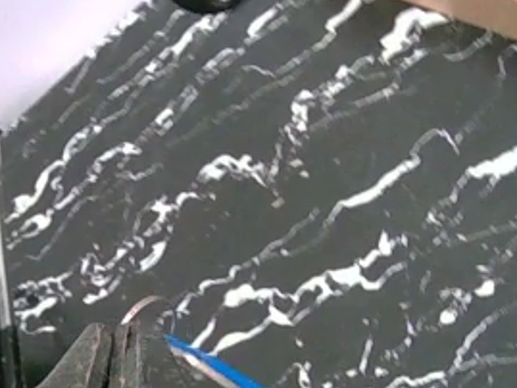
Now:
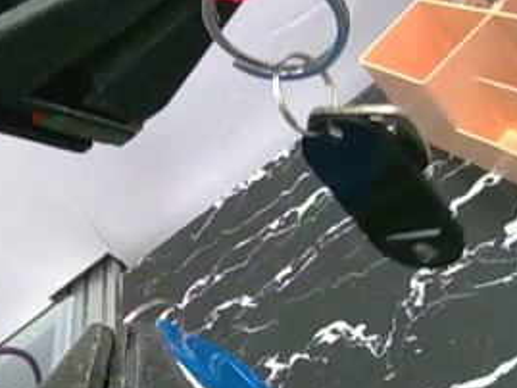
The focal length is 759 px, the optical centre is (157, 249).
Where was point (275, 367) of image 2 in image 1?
[163, 210]
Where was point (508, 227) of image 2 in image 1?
[384, 40]
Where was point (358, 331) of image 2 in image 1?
[243, 162]
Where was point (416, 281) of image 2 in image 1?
[297, 105]
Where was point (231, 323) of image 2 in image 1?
[115, 172]
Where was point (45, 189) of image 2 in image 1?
out of view
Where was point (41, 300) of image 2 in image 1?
out of view
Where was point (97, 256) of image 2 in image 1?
out of view
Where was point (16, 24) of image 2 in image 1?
out of view
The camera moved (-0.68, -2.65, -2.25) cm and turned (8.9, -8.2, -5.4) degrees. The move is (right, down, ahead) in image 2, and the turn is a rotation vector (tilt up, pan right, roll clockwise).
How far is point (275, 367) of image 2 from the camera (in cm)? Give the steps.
In image 1: (163, 210)
Lens distortion: small
Without the rotation = (163, 210) rotated by (-8.9, 8.2, 5.4) degrees = (271, 334)
Disparity in y = 334 - 367 = -33 px
Pixels from centre = 334 - 249 = 85 px
Depth = (focal length * move down - pixels from centre * move ahead) / disparity = (759 * (-2.65) - 85 * (-2.25)) / (-33) = (-2011.35 - (-191.25)) / (-33) = -1820.1 / (-33) = 55.2 cm
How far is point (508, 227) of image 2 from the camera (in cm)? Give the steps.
In image 1: (384, 40)
Lens distortion: small
Without the rotation = (384, 40) rotated by (-8.9, 8.2, 5.4) degrees = (514, 182)
Disparity in y = 182 - 227 = -45 px
Pixels from centre = 182 - 249 = -67 px
Depth = (focal length * move down - pixels from centre * move ahead) / disparity = (759 * (-2.65) - (-67) * (-2.25)) / (-45) = (-2011.35 - 150.75) / (-45) = -2162.1 / (-45) = 48.0 cm
